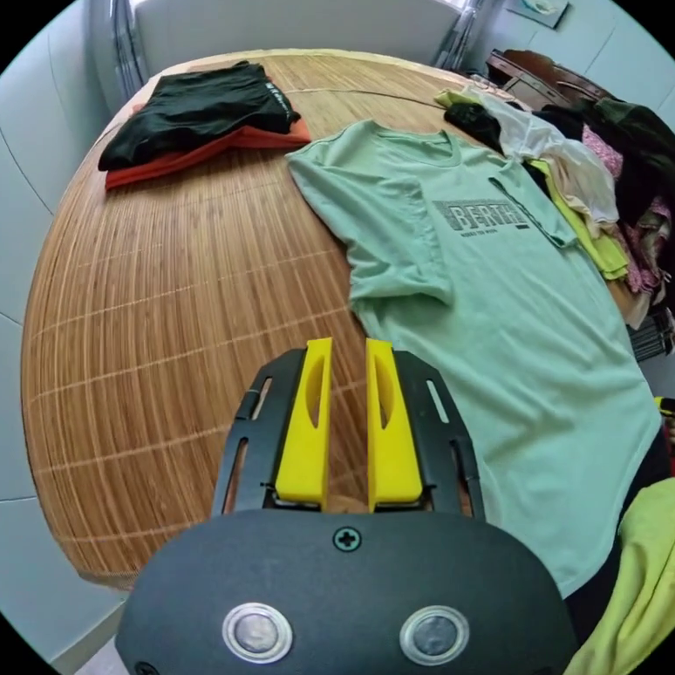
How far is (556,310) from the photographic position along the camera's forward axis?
25.9 cm

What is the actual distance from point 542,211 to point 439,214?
278 mm

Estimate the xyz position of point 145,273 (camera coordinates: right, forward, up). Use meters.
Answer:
(-0.190, 0.196, 0.065)

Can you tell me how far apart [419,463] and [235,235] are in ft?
0.83

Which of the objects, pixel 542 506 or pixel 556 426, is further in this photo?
pixel 556 426

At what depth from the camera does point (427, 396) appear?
8.9 cm

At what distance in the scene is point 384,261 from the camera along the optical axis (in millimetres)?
225

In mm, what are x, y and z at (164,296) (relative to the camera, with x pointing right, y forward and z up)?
(-160, 193, 40)

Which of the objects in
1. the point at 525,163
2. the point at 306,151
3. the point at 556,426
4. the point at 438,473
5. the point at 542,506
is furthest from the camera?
the point at 525,163

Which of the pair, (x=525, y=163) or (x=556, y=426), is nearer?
(x=556, y=426)

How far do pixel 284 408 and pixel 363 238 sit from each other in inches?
7.88

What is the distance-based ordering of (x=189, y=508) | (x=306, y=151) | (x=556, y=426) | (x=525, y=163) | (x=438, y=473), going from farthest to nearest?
(x=525, y=163) > (x=306, y=151) > (x=556, y=426) > (x=189, y=508) > (x=438, y=473)

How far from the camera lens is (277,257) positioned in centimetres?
22.9

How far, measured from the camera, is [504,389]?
0.21 metres

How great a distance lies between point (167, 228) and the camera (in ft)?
0.72

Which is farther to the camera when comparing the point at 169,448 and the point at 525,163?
the point at 525,163

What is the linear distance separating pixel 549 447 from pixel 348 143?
1.539 ft

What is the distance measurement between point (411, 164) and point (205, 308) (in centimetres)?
34.4

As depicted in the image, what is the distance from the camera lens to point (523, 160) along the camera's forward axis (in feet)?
1.35

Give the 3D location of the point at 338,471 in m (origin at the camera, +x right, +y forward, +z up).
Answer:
(0.001, 0.169, -0.101)

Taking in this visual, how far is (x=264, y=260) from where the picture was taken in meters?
0.23

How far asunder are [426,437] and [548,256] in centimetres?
41.6

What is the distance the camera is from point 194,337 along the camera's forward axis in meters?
0.19
